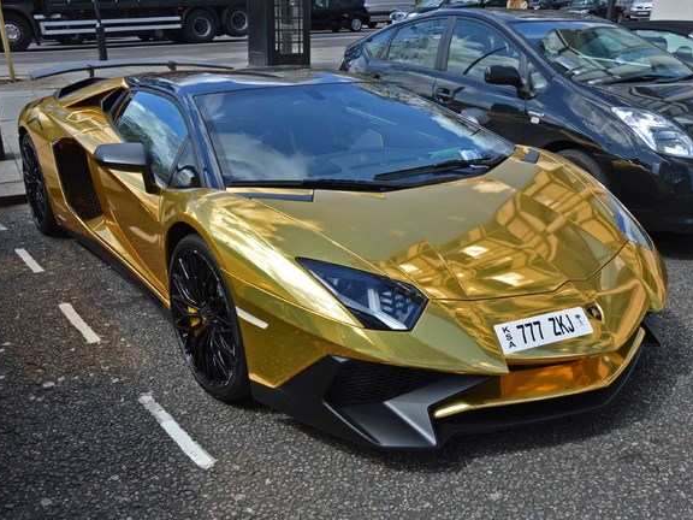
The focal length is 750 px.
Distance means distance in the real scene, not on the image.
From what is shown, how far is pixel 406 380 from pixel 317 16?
24.7 metres

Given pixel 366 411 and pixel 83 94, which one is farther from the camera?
pixel 83 94

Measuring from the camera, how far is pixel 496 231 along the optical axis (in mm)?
2846

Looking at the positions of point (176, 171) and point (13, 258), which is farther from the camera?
point (13, 258)

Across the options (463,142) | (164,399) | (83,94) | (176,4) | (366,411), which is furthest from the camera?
(176,4)

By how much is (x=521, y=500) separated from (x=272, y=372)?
921 mm

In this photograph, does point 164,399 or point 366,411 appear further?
point 164,399

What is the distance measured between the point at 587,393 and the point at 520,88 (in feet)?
10.4

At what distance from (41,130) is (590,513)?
12.9 ft

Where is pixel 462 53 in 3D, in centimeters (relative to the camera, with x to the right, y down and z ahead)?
(90, -159, 580)

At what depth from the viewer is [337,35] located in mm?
24626

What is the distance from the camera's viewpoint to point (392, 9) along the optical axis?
91.7ft

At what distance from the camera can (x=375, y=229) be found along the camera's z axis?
9.00 ft

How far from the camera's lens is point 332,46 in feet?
67.0

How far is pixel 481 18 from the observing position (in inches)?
225

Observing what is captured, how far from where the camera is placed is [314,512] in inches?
92.6

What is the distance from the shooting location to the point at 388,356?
2332 mm

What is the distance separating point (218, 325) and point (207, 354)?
186 millimetres

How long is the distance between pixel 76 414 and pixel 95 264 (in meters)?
1.90

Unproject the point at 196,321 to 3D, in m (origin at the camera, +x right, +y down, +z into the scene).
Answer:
(-0.61, 0.25, 3.09)

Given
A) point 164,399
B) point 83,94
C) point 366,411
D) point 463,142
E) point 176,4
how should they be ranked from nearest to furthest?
point 366,411
point 164,399
point 463,142
point 83,94
point 176,4

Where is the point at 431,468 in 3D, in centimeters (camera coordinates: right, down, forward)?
(29, 71, 254)

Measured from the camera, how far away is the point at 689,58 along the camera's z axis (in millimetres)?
7080
